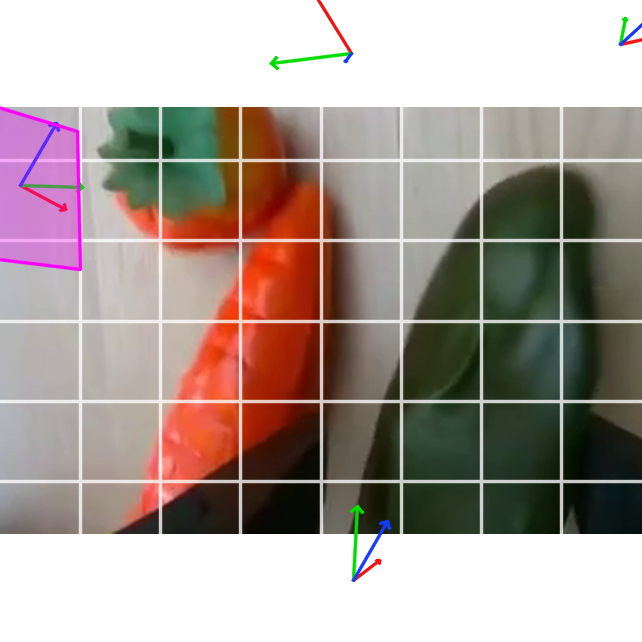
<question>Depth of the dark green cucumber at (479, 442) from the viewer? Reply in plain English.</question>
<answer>The dark green cucumber at (479, 442) has a depth from the camera of 9.6 cm.</answer>
